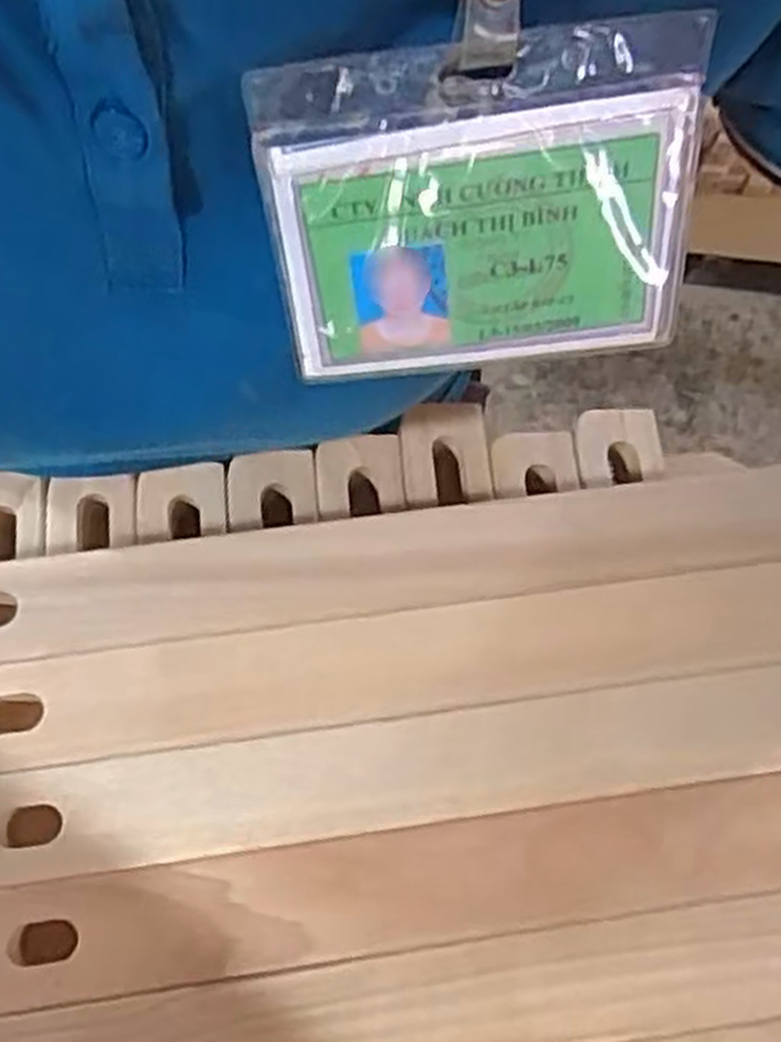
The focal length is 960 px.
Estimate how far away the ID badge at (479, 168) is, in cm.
22.7
